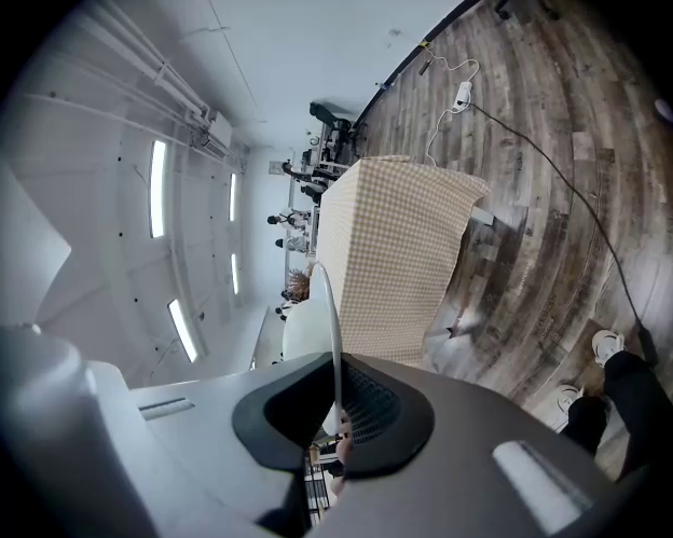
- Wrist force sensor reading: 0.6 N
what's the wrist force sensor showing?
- The wrist force sensor reads 0.6 N.
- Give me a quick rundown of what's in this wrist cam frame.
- The view is a sideways fisheye shot of a bright indoor room with white walls, strip lights and a wood-look floor. A table draped in a checkered cloth sits in the middle, with a white power strip and cable on the floor and someone's legs at the lower right. The gripper is in the foreground, and there are people and equipment in the background.
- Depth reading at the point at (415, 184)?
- 1.5 ft
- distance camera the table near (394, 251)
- 1.7 ft
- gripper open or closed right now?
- It looks closed, with the finger tips pinched together around something thin.
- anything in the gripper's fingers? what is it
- Yes, it's holding a thin, smooth white object with a curved rim, possibly a dish or plate.
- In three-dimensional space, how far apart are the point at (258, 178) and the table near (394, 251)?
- 18.4 ft
